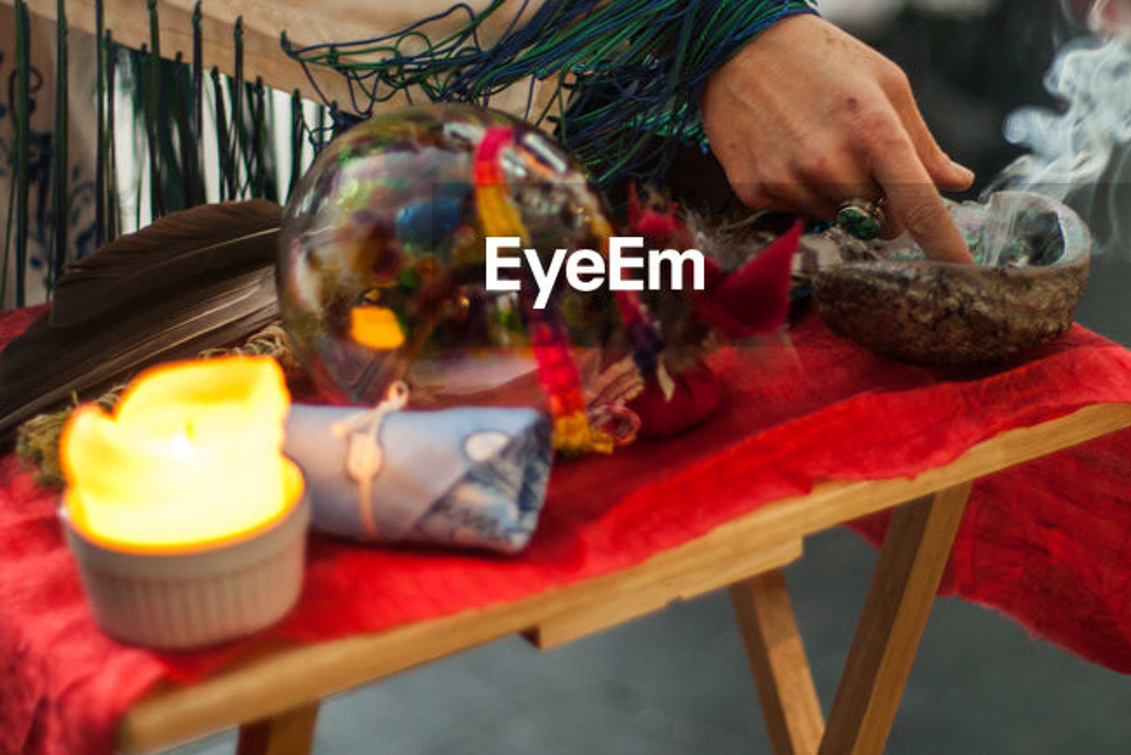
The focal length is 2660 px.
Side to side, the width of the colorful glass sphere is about 12.1 cm.
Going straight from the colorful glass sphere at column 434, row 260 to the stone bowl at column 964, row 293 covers 21.0 cm.
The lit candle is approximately 7.7 cm in width.
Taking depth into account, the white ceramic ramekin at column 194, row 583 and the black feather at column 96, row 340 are 19.5 cm apart.
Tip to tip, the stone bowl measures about 10.8 cm.
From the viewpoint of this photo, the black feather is 102.2 cm away.
